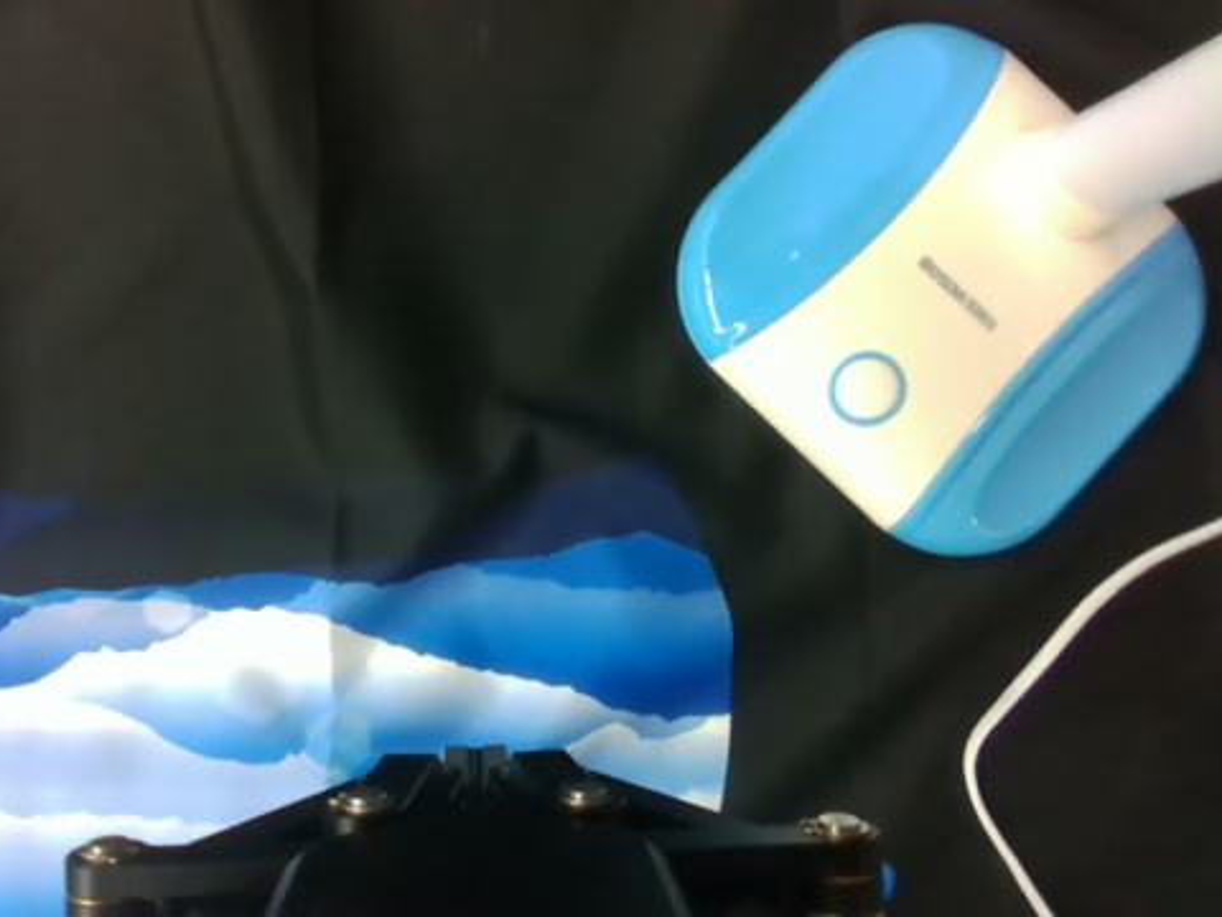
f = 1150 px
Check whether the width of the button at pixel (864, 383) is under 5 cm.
yes
